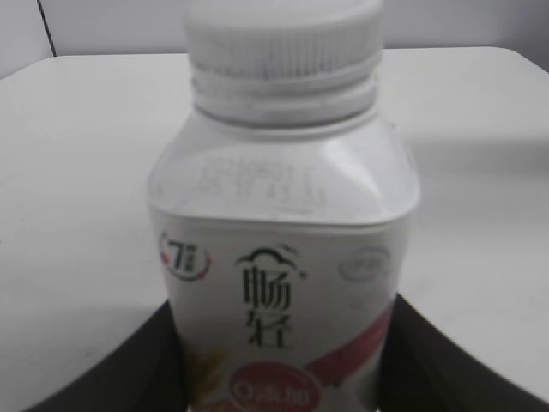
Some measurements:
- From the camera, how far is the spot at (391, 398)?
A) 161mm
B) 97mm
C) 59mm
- B) 97mm
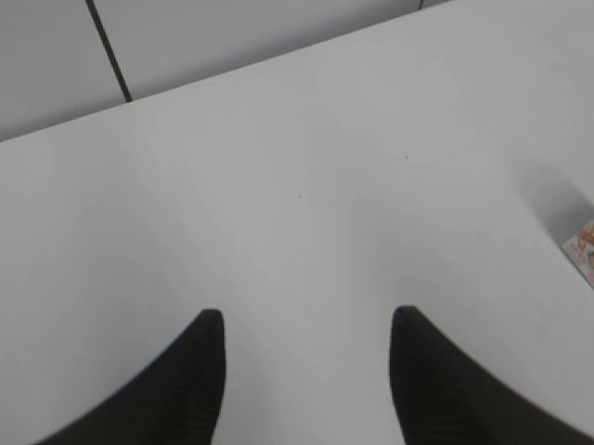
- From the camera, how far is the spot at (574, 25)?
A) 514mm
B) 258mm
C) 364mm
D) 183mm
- A) 514mm
